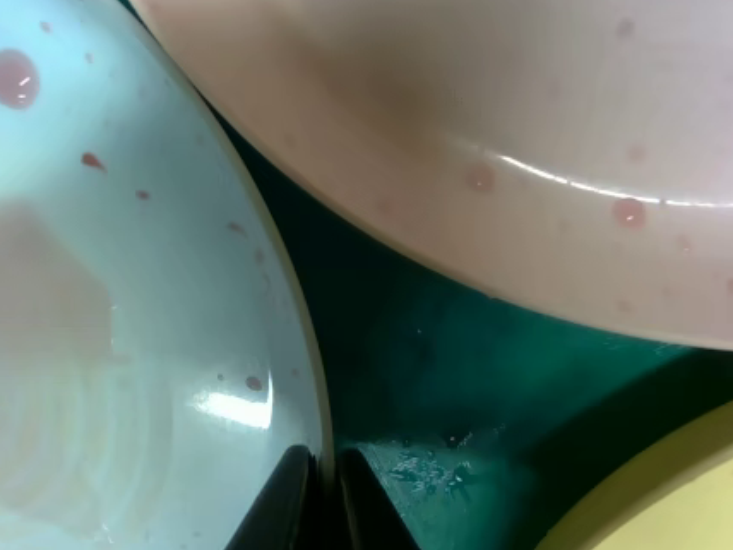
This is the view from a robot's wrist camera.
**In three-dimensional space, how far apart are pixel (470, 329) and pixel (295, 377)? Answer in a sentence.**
The vector from pixel (470, 329) to pixel (295, 377) has a length of 3.2 cm.

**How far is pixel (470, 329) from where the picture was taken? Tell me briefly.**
From the lens, pixel (470, 329) is about 10.1 cm away.

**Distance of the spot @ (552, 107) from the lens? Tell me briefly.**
The spot @ (552, 107) is at a depth of 8.4 cm.

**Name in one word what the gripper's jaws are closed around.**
Plate

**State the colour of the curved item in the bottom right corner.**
The curved item in the bottom right corner is yellow.

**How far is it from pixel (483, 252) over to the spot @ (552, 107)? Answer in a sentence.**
The Euclidean distance from pixel (483, 252) to the spot @ (552, 107) measures 2.4 cm.

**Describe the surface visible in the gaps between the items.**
It is a dark green, shiny surface that looks wet in places.

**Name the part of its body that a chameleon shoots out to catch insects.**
Its long, sticky tongue

